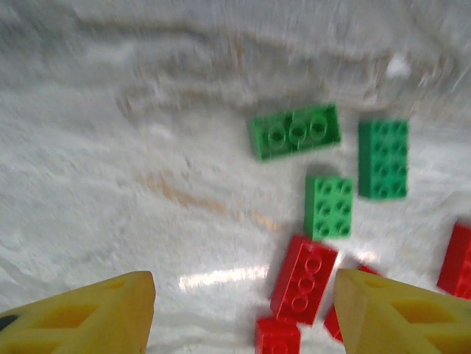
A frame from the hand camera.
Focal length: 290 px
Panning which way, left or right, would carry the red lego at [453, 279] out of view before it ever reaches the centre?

left

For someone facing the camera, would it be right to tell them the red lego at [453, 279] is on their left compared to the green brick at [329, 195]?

yes

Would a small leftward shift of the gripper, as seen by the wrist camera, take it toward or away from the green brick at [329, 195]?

away from

